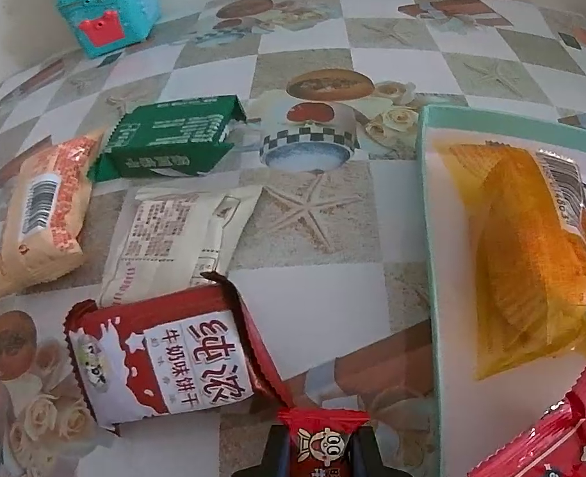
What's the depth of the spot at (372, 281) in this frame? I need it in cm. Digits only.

16

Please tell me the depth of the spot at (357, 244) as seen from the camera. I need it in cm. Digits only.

17

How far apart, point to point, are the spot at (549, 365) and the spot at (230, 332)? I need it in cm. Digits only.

13

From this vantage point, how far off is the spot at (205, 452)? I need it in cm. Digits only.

13

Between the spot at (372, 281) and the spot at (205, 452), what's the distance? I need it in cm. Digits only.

10

